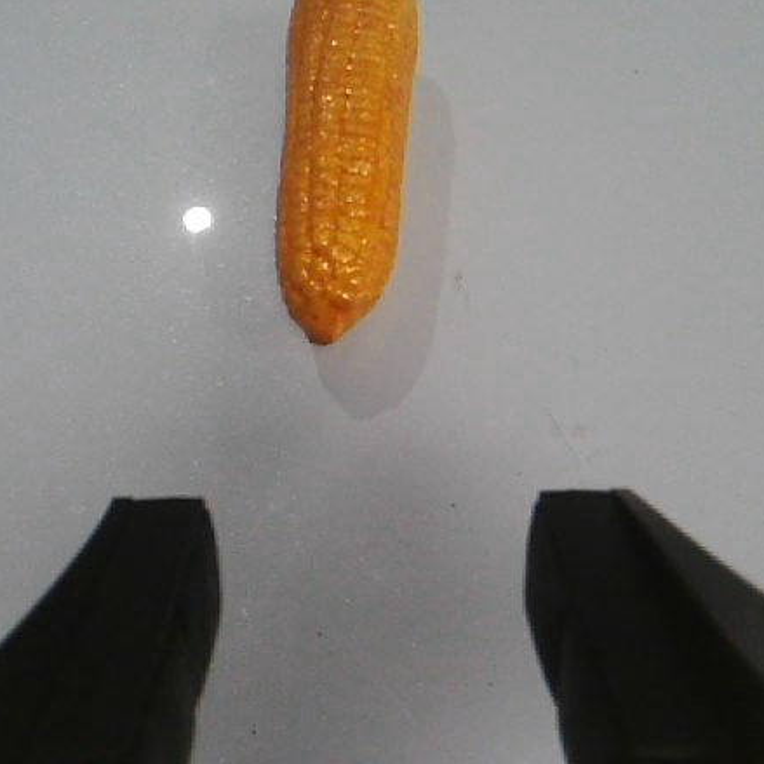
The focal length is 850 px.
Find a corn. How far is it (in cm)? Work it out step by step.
Position in the image: (354, 14)
Opposite edges: (285, 148), (403, 155)
Size in the image = √((403 - 285)² + (155 - 148)²) = 118 px
Actual size ≈ 3.7 cm
Depth = focal length · actual size / size in the image = 850 · 3.7 / 118 = 26.7 cm
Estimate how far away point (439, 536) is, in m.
0.26
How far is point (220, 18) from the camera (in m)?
0.34
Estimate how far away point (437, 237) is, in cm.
29.6
